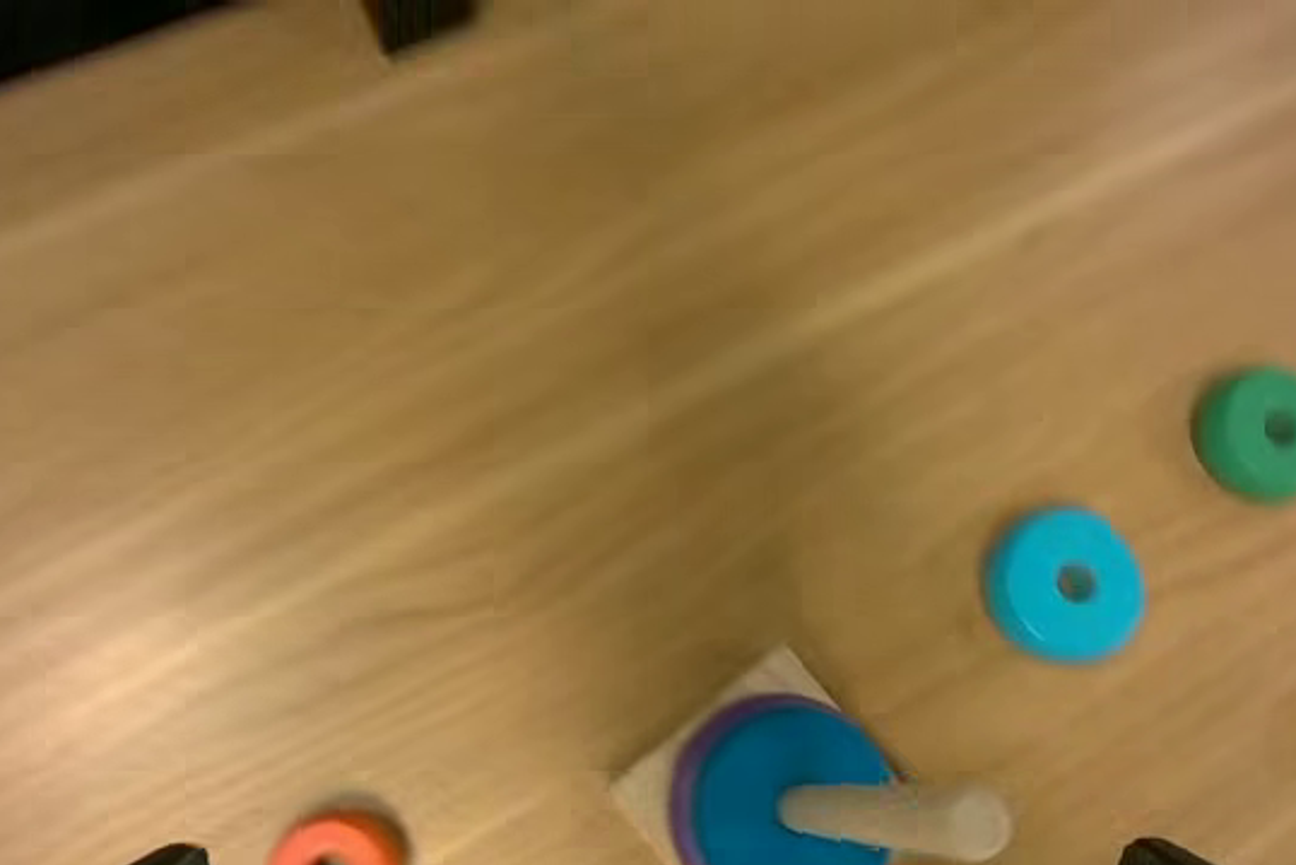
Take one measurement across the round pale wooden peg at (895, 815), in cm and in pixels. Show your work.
True size: about 1.5 cm
Opposite edges: (893, 848), (899, 781)
Apparent size = sqrt((899 - 893)^2 + (848 - 781)^2) = 67 px
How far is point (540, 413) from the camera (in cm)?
37.5
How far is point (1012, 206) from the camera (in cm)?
42.2
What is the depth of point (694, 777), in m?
0.303
